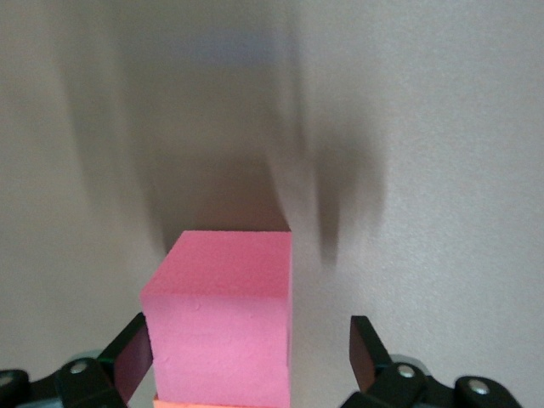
I'd like to know the distance between the point at (362, 99) and the point at (524, 46). In centimetres, please. Leave out the unit.
6.6
I'm checking: the point at (438, 338) further than 10 cm from the camera? Reply YES or NO.
YES
Estimate depth: the point at (215, 296). In centimetres, please. Leave out the unit.
12.6
What is the direct line distance between the point at (438, 338) and the point at (150, 303) in centimetres? Leave out the unit.
15.7
Estimate the camera's range to the point at (150, 303). In centimetres, please. Leave out the unit.
13.0
Is the point at (524, 46) or the point at (151, 256) the nearer one?
point at (524, 46)
How much distance separates the camera from the point at (362, 99) in centimetres? Leave out the unit.
15.0
how far is the point at (210, 216) from the point at (215, 296) in real life
In centimetres, please. Leave out the unit.
6.3
